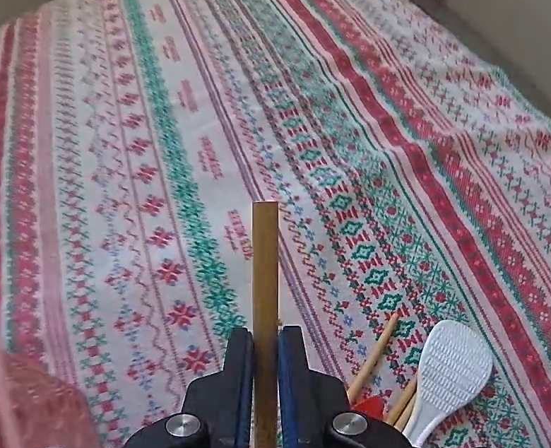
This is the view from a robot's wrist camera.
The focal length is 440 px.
1. How much farther into the scene does the spot at pixel 514,143 lie than the spot at pixel 61,274?
Relative to the camera, the spot at pixel 514,143 is deeper than the spot at pixel 61,274 by 2.1 in.
2. Let me know the depth of the spot at pixel 38,177.
The spot at pixel 38,177 has a depth from the camera of 11.9 in.
3. Between the spot at pixel 61,274 and the spot at pixel 130,313, what's the distance?
The distance from the spot at pixel 61,274 to the spot at pixel 130,313 is 2.3 in.
4. Tell me if the spot at pixel 352,308 is nearer to the camera than 5 in. Return a boolean.
False
5. Given the spot at pixel 303,420 and the spot at pixel 406,143, return the one farther from the camera.
Of the spot at pixel 303,420 and the spot at pixel 406,143, the one farther from the camera is the spot at pixel 406,143.
6. Depth of the spot at pixel 130,313 from the viewer?
Measured from the camera, the spot at pixel 130,313 is 9.7 in away.
7. Measure how far the spot at pixel 352,308 and the spot at pixel 406,143 are from each other.
The segment joining the spot at pixel 352,308 and the spot at pixel 406,143 has a length of 5.5 in.
